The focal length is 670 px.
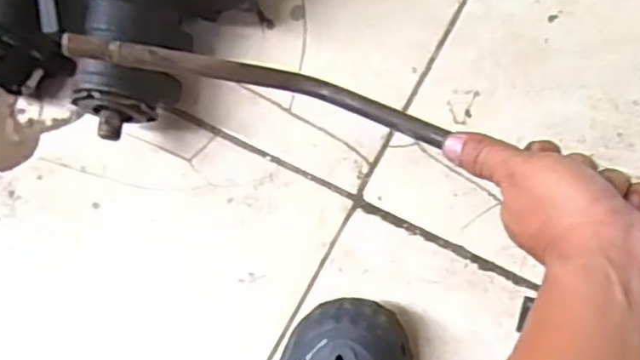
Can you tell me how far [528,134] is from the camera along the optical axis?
0.62 m

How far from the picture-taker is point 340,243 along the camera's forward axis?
2.065 feet

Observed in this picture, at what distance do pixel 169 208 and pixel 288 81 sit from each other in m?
0.28

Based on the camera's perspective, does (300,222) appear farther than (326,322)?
Yes

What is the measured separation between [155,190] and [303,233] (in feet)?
0.47

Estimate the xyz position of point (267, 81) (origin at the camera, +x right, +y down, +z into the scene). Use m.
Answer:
(-0.028, -0.057, 0.420)

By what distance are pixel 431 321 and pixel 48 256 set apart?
0.36 m

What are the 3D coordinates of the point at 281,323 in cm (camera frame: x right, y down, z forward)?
(-3.2, 13.1, 61.4)

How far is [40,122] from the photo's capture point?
0.72m

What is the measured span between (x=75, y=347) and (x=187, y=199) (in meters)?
0.17

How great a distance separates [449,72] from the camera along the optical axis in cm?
64.7

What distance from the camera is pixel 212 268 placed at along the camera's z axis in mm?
642

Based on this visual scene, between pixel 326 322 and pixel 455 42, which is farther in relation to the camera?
pixel 455 42

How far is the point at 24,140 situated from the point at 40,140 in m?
0.02

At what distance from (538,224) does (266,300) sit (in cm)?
35.0

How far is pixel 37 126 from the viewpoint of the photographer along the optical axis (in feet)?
2.36

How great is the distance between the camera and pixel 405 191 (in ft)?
2.05

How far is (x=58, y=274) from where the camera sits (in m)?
0.67

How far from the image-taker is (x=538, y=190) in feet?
1.06

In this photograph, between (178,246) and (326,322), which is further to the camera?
(178,246)

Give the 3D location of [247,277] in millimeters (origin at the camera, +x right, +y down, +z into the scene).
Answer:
(-63, 91, 633)
